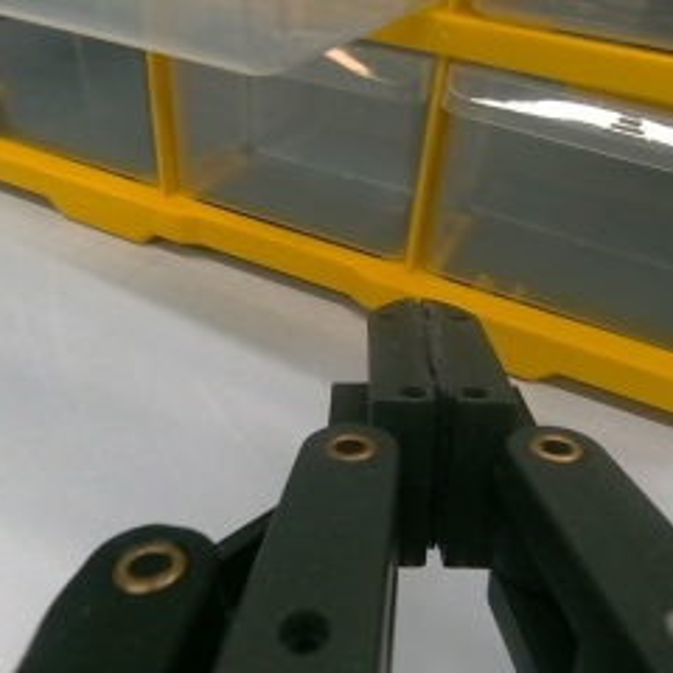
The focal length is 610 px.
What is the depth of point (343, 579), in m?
0.055
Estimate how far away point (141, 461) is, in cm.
19.0
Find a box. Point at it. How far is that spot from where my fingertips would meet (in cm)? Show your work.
Where the fingertips would meet: at (416, 383), depth ≈ 11.2 cm
Box: at (623, 211), depth ≈ 19.9 cm
Ahead = object depth − fingertip depth = 19.9 − 11.2 = 8.7 cm
Right of the fingertips ≈ 7.5 cm
Down from the fingertips ≈ -5.0 cm
Distance = √(ahead² + right² + down²) = √(8.7² + 7.5² + (-5.0)²) = 12.5 cm
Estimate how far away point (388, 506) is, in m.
0.065
